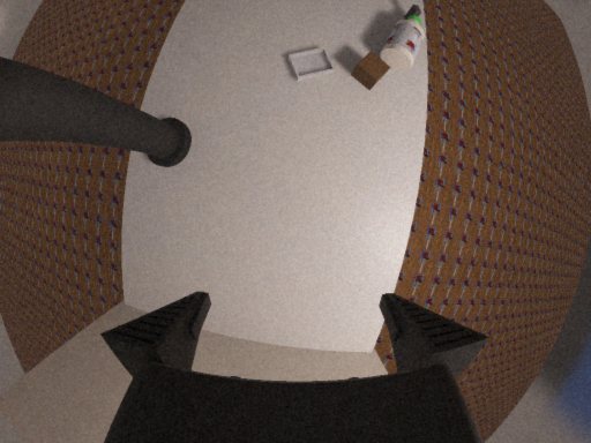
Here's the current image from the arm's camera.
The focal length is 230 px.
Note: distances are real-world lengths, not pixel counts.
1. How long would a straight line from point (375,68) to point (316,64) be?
Around 11 centimeters.
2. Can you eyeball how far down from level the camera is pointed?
Around 83 deg.
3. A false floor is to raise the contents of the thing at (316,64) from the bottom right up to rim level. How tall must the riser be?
Around 1 centimeter.
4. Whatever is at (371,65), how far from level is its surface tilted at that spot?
Around 1 deg.
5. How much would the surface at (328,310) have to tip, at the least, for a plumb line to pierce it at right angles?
Around 0 deg.
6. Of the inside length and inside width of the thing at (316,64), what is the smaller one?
Around 5 centimeters.
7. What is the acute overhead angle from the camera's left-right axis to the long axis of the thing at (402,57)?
Around 62 deg.
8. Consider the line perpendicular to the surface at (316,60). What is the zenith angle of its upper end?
Around 0 deg.
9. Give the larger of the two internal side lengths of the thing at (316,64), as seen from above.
Around 6 centimeters.
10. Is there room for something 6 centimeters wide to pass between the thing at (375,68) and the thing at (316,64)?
Nope.
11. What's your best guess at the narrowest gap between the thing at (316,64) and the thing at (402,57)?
Around 10 centimeters.
